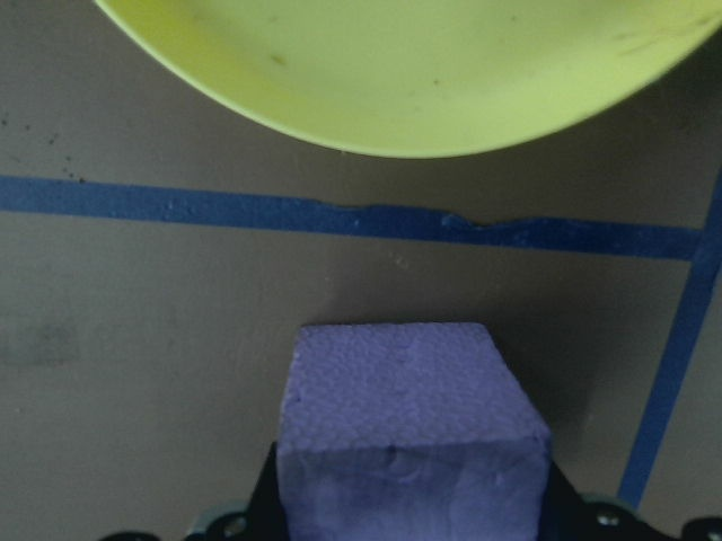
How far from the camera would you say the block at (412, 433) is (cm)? 11.3
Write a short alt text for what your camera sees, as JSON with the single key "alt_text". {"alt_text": "A purple textured block at a gripper, over a grey-brown surface with blue lines and part of a yellow-green round dish."}
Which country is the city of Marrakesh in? Morocco
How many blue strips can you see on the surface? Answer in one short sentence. There are two blue strips, which meet at the right.
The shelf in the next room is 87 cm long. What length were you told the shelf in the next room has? 87 cm
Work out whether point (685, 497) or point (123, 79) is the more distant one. point (685, 497)
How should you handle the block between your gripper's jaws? Hold it with a gentle, steady grip, since it looks like foam and could dent if squeezed too hard.
